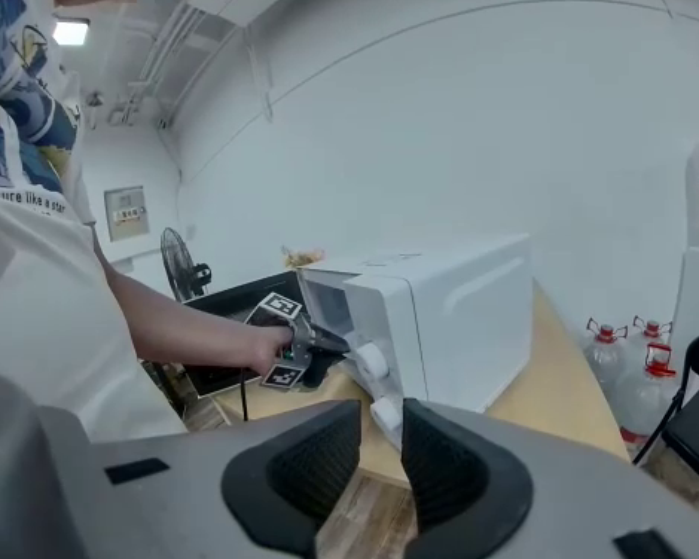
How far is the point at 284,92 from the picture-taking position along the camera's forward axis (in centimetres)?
121.9

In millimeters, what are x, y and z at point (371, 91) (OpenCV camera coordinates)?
(79, -947, 945)

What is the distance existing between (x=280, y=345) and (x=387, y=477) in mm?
243

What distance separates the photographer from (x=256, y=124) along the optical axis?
1.390m

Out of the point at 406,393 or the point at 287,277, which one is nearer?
the point at 406,393

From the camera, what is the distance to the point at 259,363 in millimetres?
310

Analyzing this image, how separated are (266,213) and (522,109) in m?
1.550

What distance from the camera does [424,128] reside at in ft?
2.843

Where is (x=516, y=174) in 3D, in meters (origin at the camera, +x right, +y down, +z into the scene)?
(0.662, -0.437, 0.716)

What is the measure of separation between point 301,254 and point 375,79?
0.984m

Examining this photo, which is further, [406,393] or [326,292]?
[326,292]

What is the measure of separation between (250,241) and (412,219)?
123.8 centimetres

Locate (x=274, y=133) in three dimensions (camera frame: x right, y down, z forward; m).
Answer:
(-0.511, -0.950, 1.322)

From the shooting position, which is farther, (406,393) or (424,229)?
(424,229)

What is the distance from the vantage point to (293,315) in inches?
14.99

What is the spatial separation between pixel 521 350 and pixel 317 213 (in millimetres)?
1200

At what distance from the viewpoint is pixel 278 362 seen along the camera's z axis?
317mm

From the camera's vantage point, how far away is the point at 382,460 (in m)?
0.252

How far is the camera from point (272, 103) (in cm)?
128.2

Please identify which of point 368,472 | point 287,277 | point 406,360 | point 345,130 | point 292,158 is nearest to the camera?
point 406,360

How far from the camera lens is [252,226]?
63.66 inches

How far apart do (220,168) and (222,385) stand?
1829 millimetres

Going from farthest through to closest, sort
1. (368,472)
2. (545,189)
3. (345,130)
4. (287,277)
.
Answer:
(345,130) > (545,189) > (287,277) > (368,472)
